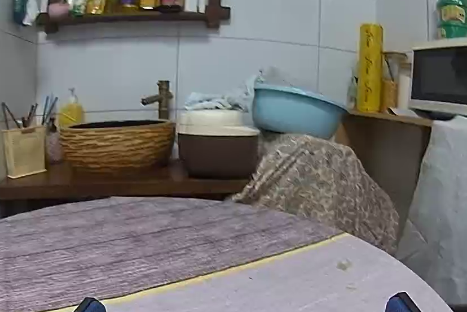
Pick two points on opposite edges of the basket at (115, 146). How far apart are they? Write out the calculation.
True size: about 15.0 cm
Edge pixels: (116, 121), (119, 174)
Apparent size = sqrt((119 - 116)^2 + (174 - 121)^2) = 53 px
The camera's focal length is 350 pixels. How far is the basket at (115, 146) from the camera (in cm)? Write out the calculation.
Depth = focal length * true size / apparent size = 350 * 15.0 / 53 = 99.1 cm
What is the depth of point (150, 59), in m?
1.25
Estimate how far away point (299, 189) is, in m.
1.01
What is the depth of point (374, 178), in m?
1.50
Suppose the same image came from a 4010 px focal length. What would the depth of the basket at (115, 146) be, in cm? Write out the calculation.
Depth = focal length * true size / apparent size = 4010 * 15.0 / 53 = 1134.9 cm
